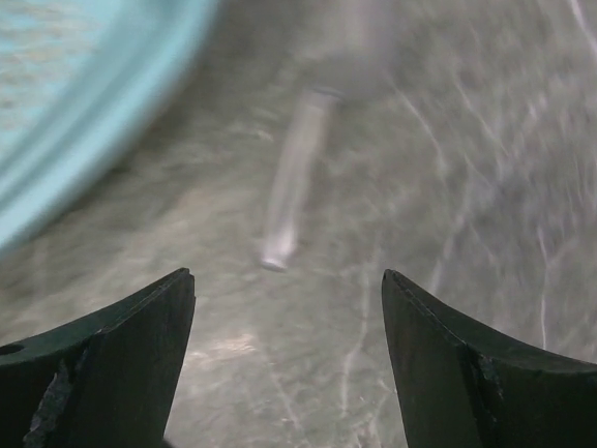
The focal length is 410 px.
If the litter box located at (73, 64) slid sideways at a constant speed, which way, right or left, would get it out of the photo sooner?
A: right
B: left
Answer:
B: left
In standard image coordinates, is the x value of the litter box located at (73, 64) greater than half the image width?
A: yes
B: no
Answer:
B: no
